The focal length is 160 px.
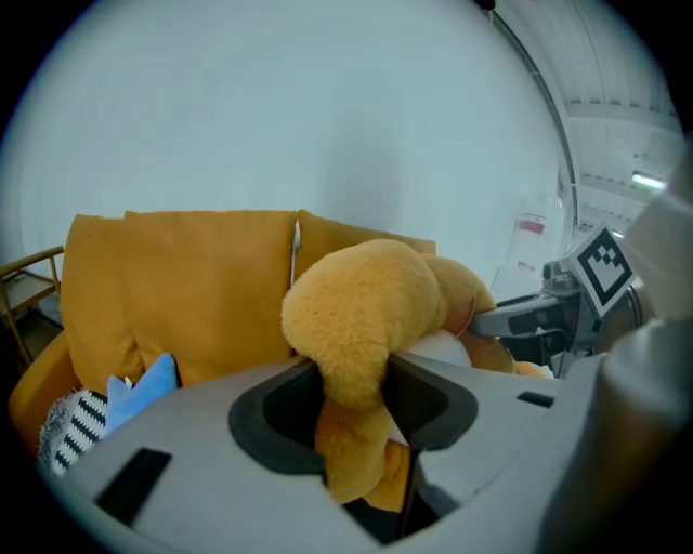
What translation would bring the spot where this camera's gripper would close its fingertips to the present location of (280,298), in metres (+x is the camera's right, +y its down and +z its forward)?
(-0.138, -0.008, 0.182)

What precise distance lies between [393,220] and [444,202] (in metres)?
0.225

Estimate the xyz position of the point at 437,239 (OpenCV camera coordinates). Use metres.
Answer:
(0.320, -0.126, 0.552)

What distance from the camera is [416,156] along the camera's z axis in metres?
0.412

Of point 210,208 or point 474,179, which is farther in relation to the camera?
point 474,179

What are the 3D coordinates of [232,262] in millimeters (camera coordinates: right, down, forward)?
(-205, -20, 247)

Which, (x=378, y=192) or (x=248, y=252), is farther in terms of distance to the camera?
(x=378, y=192)

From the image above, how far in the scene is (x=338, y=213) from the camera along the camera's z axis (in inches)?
16.00

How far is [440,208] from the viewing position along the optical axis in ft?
1.657

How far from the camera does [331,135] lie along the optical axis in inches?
12.93

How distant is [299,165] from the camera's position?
0.333 m

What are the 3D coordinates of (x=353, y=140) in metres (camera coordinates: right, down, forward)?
(0.008, -0.340, 0.347)

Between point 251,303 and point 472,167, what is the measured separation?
0.840 meters

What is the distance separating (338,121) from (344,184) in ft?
0.543

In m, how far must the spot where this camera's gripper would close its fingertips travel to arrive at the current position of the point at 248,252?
0.260

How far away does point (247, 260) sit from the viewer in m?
0.261

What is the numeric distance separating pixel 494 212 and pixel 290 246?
35.77 inches

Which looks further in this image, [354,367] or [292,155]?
[292,155]

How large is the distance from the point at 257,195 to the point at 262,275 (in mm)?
200

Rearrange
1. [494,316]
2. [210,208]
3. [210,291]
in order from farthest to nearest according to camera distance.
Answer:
[210,208] > [210,291] > [494,316]

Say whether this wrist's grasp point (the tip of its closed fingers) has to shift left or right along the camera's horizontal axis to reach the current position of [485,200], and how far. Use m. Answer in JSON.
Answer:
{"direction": "right", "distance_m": 0.593}

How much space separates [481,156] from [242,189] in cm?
86.1

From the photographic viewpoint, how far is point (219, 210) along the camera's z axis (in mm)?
307

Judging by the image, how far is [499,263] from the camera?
78.4cm

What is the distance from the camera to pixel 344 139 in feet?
1.118

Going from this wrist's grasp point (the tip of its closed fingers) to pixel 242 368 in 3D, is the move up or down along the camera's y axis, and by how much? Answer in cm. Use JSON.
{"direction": "down", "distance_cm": 12.6}

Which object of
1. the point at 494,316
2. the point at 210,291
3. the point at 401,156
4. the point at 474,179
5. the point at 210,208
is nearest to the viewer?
the point at 494,316
